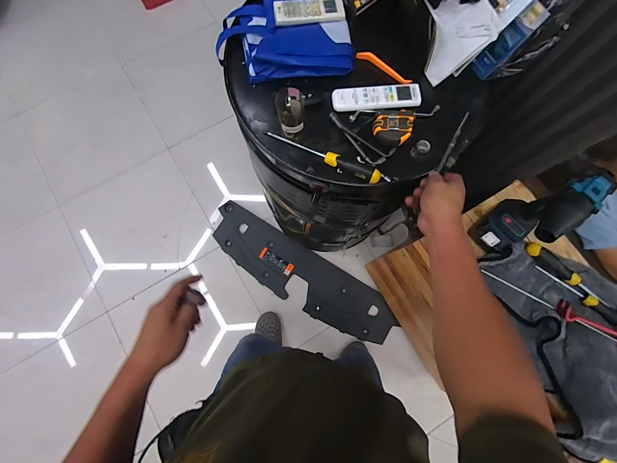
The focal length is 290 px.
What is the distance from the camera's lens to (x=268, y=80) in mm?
614

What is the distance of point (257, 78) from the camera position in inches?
23.65

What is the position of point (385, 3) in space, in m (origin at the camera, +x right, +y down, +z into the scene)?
(0.157, -0.466, 0.588)

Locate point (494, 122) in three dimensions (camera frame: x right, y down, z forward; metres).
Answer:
(0.487, -0.284, 0.753)

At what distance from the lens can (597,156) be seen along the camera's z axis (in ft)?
2.91

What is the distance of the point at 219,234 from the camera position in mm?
1413

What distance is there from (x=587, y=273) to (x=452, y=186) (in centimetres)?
49.7

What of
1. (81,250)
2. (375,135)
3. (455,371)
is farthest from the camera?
(81,250)

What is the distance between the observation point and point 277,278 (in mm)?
1388

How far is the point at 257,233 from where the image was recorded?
1428mm

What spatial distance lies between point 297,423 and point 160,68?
6.959 ft

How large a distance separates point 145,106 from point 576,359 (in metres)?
2.20

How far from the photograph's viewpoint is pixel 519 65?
588 millimetres

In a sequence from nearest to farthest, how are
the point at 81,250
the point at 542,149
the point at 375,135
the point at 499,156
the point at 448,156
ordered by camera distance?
the point at 448,156 → the point at 375,135 → the point at 542,149 → the point at 499,156 → the point at 81,250

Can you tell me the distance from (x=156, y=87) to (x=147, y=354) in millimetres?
1909

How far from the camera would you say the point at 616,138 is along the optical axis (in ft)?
2.76

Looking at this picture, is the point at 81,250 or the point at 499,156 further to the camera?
the point at 81,250

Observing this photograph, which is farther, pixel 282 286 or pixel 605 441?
pixel 282 286

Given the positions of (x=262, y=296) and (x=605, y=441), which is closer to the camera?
(x=605, y=441)

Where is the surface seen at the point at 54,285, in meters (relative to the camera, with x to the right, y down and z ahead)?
(-1.470, 0.313, 1.663)

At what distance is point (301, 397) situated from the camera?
348 mm

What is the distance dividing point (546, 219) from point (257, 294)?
1149mm

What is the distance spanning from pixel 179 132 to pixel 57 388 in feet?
5.44
